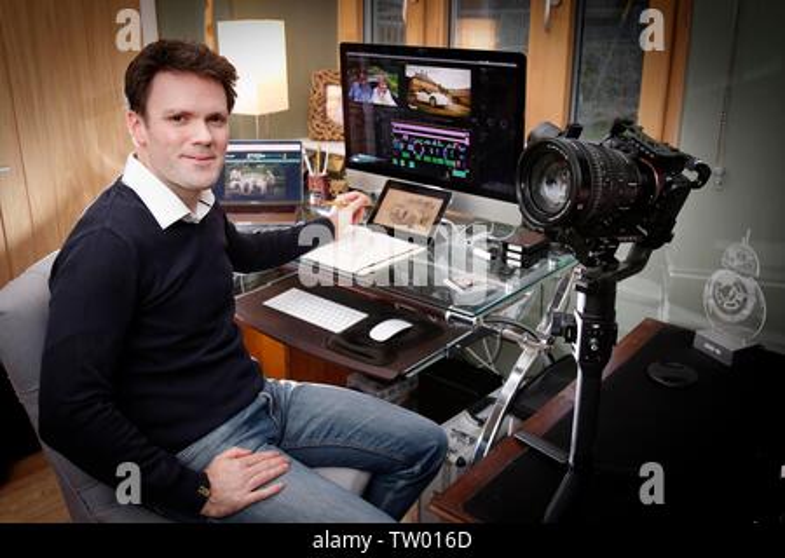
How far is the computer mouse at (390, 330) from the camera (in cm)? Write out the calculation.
Edge pixels: (370, 339), (406, 320)
Actual span ~ 9.6 cm
Span in the image = sqrt((406 - 370)**2 + (339 - 320)**2) = 41 px
Focal length ~ 730 px
Distance = focal length * actual span / span in the image = 730 * 9.6 / 41 = 170.9 cm
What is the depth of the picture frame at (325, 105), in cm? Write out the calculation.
Edge pixels: (325, 69), (325, 141)
Actual span ~ 27.0 cm
Span in the image = 141 - 69 = 72 px
Distance = focal length * actual span / span in the image = 730 * 27.0 / 72 = 273.8 cm
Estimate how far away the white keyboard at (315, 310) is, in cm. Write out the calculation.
Edge pixels: (263, 302), (367, 315)
Actual span ~ 26.8 cm
Span in the image = sqrt((367 - 263)**2 + (315 - 302)**2) = 105 px
Distance = focal length * actual span / span in the image = 730 * 26.8 / 105 = 186.3 cm
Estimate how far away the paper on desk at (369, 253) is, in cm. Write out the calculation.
Edge pixels: (300, 258), (422, 247)
Actual span ~ 34.1 cm
Span in the image = sqrt((422 - 300)**2 + (258 - 247)**2) = 122 px
Distance = focal length * actual span / span in the image = 730 * 34.1 / 122 = 204.0 cm
